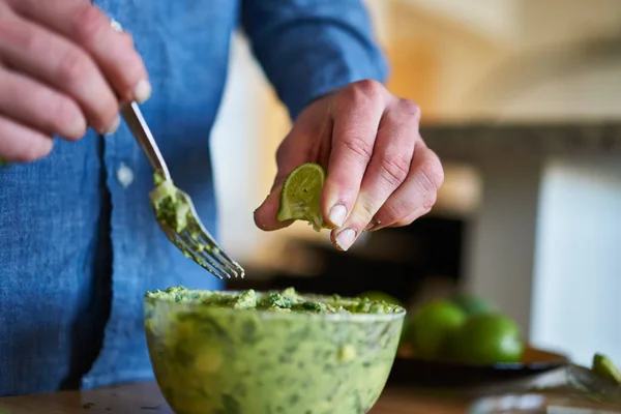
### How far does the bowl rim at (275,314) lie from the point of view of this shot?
Relative to the camera, the bowl rim at (275,314) sits at a depth of 66.1 centimetres.

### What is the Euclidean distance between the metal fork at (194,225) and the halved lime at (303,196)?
Taking depth into account, the metal fork at (194,225) and the halved lime at (303,196) are 7.8 centimetres apart.

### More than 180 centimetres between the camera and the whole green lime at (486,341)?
No

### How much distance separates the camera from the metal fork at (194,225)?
The camera is separated from the metal fork at (194,225) by 74.8 centimetres.

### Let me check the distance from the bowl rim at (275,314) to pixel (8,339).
A straight line from the bowl rim at (275,314) to pixel (8,339) would be 26.2 centimetres long.

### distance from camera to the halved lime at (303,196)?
The depth at the halved lime at (303,196) is 77.0 centimetres.

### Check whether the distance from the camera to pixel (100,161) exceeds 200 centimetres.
No

